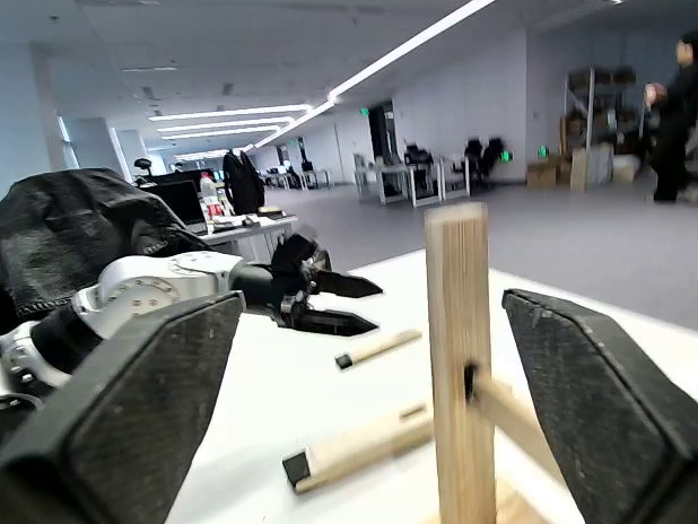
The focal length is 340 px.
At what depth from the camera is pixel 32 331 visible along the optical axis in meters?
0.312

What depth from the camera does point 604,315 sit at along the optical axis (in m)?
0.067

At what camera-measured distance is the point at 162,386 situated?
0.213 feet

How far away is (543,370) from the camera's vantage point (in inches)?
3.03

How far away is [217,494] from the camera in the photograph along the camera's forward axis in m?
0.321

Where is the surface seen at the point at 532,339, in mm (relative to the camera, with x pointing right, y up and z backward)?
(45, -19, -81)

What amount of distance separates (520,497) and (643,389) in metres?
0.277

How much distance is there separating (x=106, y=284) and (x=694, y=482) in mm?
377

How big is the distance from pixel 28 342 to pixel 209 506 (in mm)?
217

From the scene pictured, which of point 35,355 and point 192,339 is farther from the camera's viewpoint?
point 35,355

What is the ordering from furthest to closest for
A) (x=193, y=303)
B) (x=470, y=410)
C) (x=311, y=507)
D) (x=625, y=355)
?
(x=311, y=507), (x=470, y=410), (x=193, y=303), (x=625, y=355)

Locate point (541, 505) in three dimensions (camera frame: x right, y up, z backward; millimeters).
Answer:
(147, -186, -247)

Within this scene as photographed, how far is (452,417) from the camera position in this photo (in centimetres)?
19.8

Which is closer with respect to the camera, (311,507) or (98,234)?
(311,507)

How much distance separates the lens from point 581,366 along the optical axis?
0.063 m

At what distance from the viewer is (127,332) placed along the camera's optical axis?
67 mm

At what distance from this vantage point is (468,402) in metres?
0.199

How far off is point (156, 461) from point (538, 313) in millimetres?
85

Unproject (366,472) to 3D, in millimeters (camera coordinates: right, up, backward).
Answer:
(16, -198, -312)

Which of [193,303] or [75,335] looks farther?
[75,335]

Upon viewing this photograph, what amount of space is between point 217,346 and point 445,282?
13.8cm

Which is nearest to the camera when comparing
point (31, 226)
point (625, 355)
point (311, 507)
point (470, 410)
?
point (625, 355)

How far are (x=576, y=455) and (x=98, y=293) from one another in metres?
0.379
